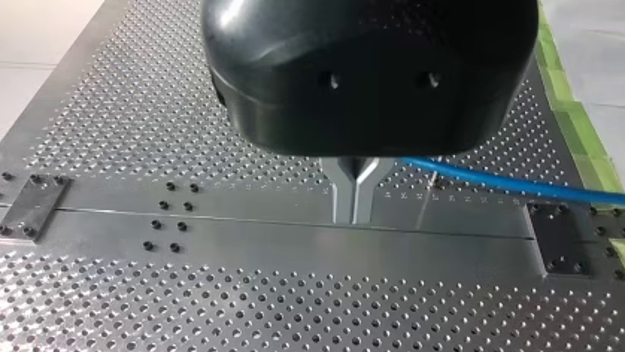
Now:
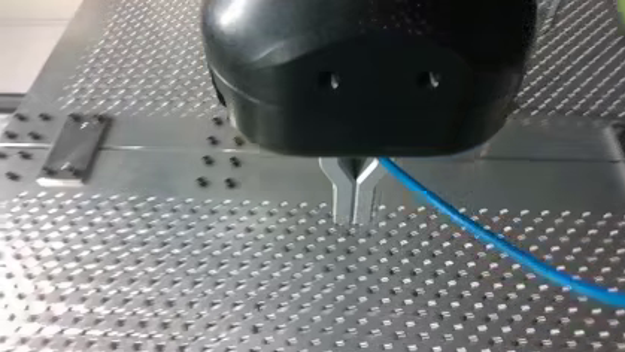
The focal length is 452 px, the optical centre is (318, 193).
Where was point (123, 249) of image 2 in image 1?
[65, 310]
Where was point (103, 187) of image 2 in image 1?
[54, 247]
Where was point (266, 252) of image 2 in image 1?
[201, 317]
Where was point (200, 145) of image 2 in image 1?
[152, 209]
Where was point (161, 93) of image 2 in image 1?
[121, 157]
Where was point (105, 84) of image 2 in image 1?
[69, 146]
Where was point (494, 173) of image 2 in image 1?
[420, 247]
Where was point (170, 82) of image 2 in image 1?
[132, 146]
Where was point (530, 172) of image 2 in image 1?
[453, 246]
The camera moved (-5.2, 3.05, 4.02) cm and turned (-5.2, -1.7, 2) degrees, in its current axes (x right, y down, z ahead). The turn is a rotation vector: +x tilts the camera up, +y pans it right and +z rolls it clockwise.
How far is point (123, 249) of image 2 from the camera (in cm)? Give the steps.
Same point in image 1: (65, 310)
Lens distortion: small
With the camera's turn undone = (65, 310) rotated by (5.2, 1.7, -2) degrees = (90, 274)
Parallax in x = 90 - 123 = -33 px
Pixels from centre = 90 - 318 = -228 px
Depth = (focal length * move right - pixels from centre * move ahead) / parallax = (452 * (-5.2) - (-228) * 4.02) / (-33) = (-2350.4 - (-916.56)) / (-33) = -1433.84 / (-33) = 43.4 cm
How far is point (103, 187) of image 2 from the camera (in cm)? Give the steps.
Same point in image 1: (54, 247)
Lens distortion: small
With the camera's turn undone = (54, 247) rotated by (5.2, 1.7, -2) degrees = (75, 214)
Parallax in x = 75 - 103 = -28 px
Pixels from centre = 75 - 318 = -243 px
Depth = (focal length * move right - pixels from centre * move ahead) / parallax = (452 * (-5.2) - (-243) * 4.02) / (-28) = (-2350.4 - (-976.86)) / (-28) = -1373.54 / (-28) = 49.1 cm
